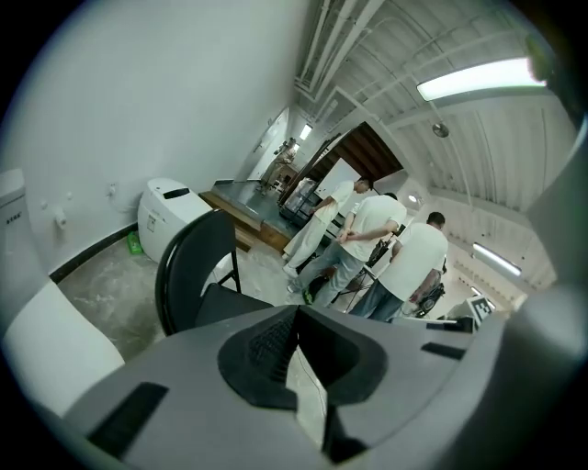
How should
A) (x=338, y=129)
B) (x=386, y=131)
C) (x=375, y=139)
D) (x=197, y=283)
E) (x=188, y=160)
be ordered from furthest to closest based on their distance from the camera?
(x=338, y=129) > (x=375, y=139) > (x=386, y=131) > (x=188, y=160) > (x=197, y=283)

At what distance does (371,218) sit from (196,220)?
1285mm

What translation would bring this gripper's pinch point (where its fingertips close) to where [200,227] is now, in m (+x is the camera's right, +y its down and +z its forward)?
(-0.222, -0.079, 0.162)

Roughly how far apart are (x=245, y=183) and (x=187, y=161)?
8.837 ft

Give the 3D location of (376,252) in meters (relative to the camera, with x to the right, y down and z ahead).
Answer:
(1.934, 0.349, 3.177)

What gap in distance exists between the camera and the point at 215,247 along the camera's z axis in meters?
0.382

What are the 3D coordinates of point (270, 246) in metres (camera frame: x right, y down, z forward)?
(-0.446, 0.126, 2.251)

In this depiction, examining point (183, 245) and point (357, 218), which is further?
point (357, 218)

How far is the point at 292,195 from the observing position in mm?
3063

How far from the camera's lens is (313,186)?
2964 millimetres

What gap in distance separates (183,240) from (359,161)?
3.441 m

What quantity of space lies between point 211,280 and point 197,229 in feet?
3.295

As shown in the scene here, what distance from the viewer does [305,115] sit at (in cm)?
277.0

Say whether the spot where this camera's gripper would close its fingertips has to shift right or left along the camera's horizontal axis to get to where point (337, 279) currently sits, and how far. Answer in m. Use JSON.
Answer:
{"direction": "right", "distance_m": 0.376}

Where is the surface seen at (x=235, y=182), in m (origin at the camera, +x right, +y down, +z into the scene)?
(-1.441, -1.317, 2.949)

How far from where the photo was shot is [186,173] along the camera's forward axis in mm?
1115

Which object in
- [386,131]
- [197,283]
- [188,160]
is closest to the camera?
[197,283]

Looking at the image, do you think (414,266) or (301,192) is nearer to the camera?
(414,266)

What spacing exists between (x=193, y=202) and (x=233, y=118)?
1.155 meters

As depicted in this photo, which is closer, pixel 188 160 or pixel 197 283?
pixel 197 283

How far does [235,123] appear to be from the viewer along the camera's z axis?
1.319 metres

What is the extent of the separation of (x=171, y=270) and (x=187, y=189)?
1044 millimetres

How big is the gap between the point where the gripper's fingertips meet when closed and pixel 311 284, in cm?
164.6

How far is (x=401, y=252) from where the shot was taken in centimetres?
121.3

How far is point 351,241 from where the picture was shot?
48.66 inches

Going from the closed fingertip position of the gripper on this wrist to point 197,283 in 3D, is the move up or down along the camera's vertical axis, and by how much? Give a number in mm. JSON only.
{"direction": "down", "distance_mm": 53}

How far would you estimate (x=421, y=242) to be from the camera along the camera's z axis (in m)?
1.101
